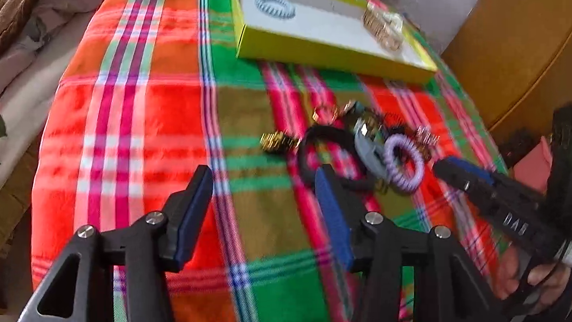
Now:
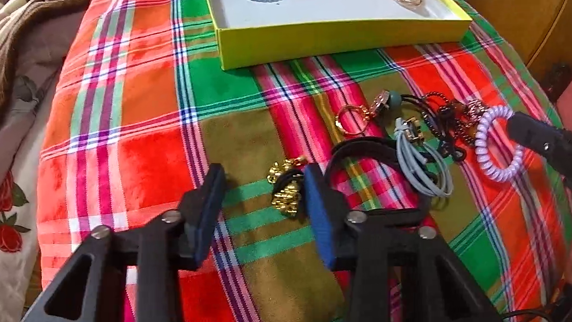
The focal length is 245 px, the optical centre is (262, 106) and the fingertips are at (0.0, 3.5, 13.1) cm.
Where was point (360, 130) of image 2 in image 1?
[329, 121]
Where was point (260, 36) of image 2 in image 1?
[270, 40]
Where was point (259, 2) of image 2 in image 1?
[270, 16]
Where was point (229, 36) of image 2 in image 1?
[248, 33]
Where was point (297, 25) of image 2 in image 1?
[299, 39]
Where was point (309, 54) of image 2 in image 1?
[302, 62]
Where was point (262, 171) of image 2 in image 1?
[255, 130]
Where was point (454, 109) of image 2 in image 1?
[404, 130]
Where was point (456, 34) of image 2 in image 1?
[422, 79]
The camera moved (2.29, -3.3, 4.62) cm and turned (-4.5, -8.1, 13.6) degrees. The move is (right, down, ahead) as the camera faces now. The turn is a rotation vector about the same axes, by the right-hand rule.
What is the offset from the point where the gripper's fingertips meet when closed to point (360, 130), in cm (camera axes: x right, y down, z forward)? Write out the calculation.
Same point in image 1: (329, 121)
Lens distortion: small
With the camera's turn undone = (329, 121) rotated by (4.5, 8.1, -13.6) degrees = (367, 81)
Disparity in y = 81 - 130 = -49 px
Pixels from centre = 81 - 106 = -25 px
Depth = (focal length · move down - pixels from centre · move ahead) / disparity = (245 · (-3.3) - (-25) · 4.62) / (-49) = (-808.5 - (-115.5)) / (-49) = -693 / (-49) = 14.1 cm
Right of the camera ≈ 6.0 cm
Down from the camera ≈ 1.4 cm
From the fingertips = (right, down, depth) - fingertips = (6.0, 1.4, 14.1) - (0.0, 3.5, 13.1) = (6.0, -2.1, 1.0) cm
Between the fingers? no
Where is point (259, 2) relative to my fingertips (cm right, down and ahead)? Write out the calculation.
Same point in image 1: (270, 16)
Lens distortion: small
With the camera's turn undone = (270, 16) rotated by (4.5, 8.1, -13.6) degrees = (281, -11)
Disparity in x = 281 - 259 = 22 px
Pixels from centre = 281 - 262 = 19 px
Depth = (focal length · move right - pixels from centre · move ahead) / disparity = (245 · 2.29 - 19 · 4.62) / 22 = (561.05 - 87.78) / 22 = 473.27 / 22 = 21.5 cm
Right of the camera ≈ -0.3 cm
Down from the camera ≈ -9.8 cm
From the fingertips = (right, down, depth) - fingertips = (-0.3, -9.8, 21.5) - (0.0, 3.5, 13.1) = (-0.3, -13.3, 8.4) cm
Between the fingers? no
